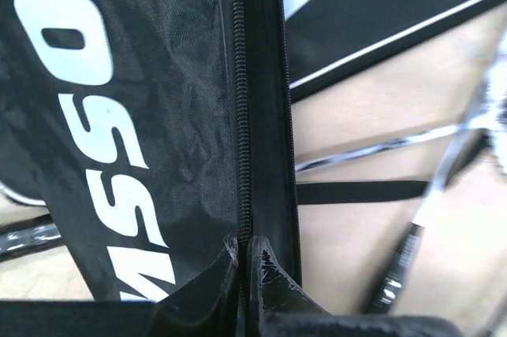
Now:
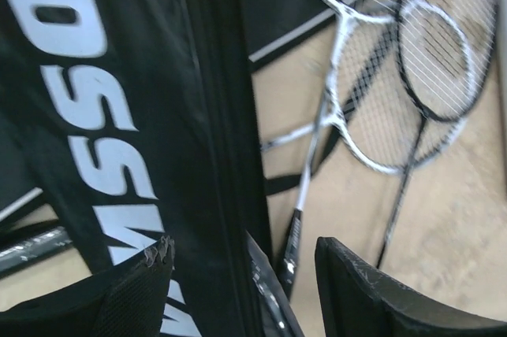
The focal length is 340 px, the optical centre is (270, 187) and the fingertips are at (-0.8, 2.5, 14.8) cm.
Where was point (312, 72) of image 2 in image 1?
[469, 59]
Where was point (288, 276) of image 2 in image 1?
[387, 296]
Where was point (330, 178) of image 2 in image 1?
[465, 194]
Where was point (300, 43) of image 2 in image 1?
[461, 24]
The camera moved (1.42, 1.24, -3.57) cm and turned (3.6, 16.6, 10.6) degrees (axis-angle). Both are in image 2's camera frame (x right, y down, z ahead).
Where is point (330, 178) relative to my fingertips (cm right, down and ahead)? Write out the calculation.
In image 1: (465, 194)
Lens distortion: small
With the camera's turn undone = (465, 194) rotated by (-3.6, -16.6, -10.6) degrees = (351, 190)
Disparity in x = 351 − 330 = 21 px
Pixels from centre = 351 − 270 = 81 px
Depth = (focal length × move right − pixels from centre × move ahead) ÷ disparity = (340 × 1.42 − 81 × (-3.57)) ÷ 21 = (482.8 − (-289.17)) ÷ 21 = 771.97 ÷ 21 = 36.8 cm
Right of the camera = (x − centre x) × depth ÷ focal length = (330 − 270) × 36.8 ÷ 340 = 6.5 cm
Down from the camera = (y − centre y) × depth ÷ focal length = (178 − 187) × 36.8 ÷ 340 = -1.0 cm
From the fingertips = (right, down, depth) − fingertips = (6.5, -1.0, 36.8) − (-0.8, 2.5, 14.8) = (7.3, -3.5, 22.0) cm
Is that point where the fingertips would close? no
